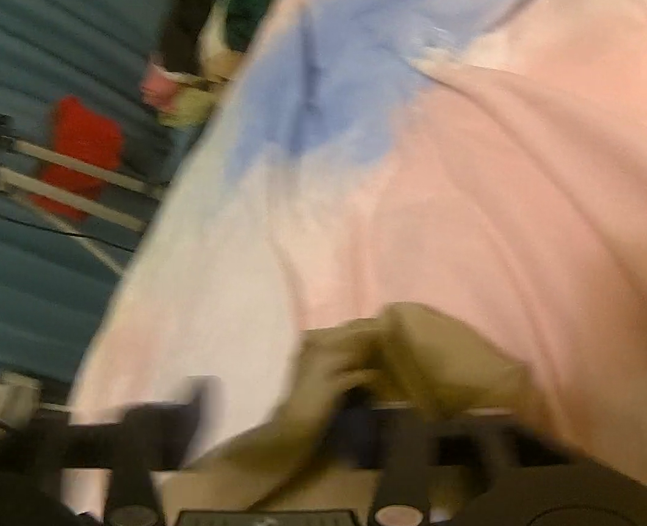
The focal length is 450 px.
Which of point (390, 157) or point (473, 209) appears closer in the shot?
point (473, 209)

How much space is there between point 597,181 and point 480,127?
0.078 metres

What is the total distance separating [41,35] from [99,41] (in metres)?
0.200

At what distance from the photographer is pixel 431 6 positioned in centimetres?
26.2

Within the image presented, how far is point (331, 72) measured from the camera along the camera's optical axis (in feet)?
1.092

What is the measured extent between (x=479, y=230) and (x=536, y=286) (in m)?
0.041

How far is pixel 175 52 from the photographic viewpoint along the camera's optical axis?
0.973m

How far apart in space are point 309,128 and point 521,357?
234 mm

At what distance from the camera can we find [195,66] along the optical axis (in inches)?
39.67

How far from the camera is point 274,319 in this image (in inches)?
11.20

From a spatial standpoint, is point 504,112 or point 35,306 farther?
point 35,306

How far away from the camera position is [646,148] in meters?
0.132

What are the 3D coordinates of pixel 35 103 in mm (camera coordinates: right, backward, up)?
(-911, -1188, 532)

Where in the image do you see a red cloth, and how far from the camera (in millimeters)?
(88,137), 1014 millimeters

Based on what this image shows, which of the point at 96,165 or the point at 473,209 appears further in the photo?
the point at 96,165

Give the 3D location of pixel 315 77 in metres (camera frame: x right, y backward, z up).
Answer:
(-0.004, -0.348, 0.151)

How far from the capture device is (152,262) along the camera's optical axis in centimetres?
49.9

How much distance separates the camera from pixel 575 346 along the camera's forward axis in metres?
0.146
